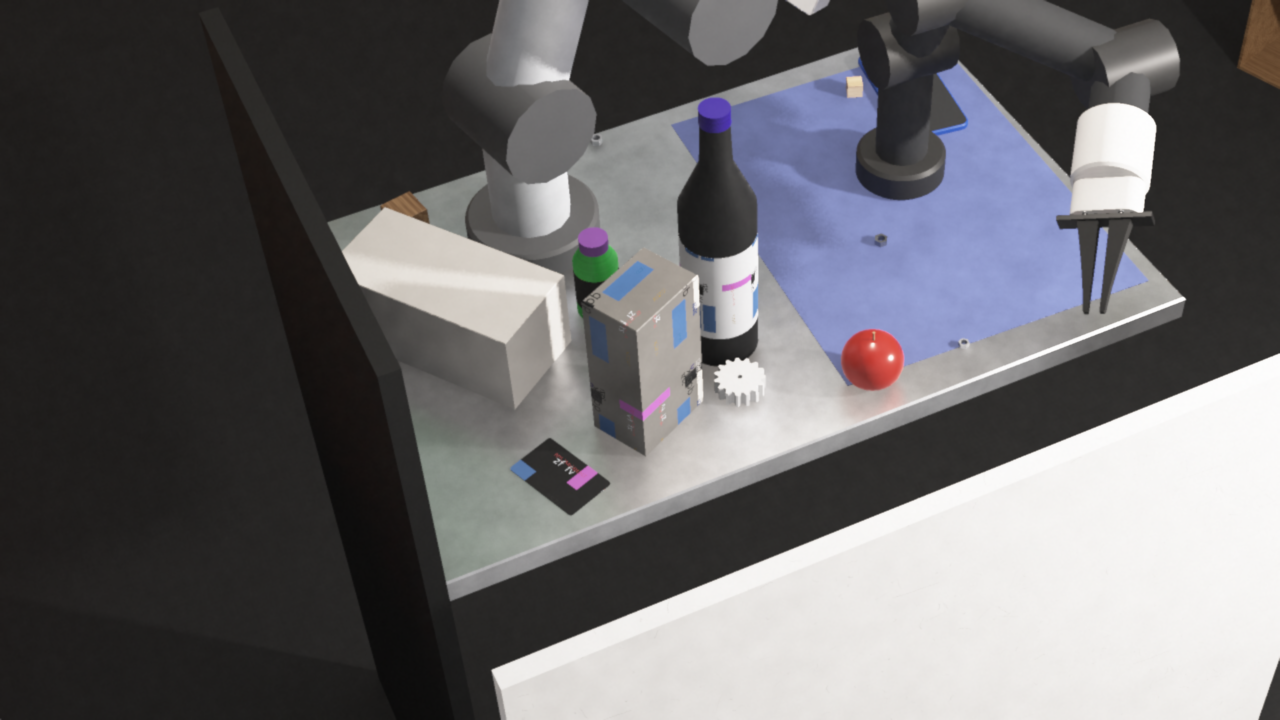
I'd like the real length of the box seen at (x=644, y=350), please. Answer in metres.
about 0.20 m

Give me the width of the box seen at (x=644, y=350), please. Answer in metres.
about 0.11 m

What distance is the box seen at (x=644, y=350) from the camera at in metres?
about 1.71 m

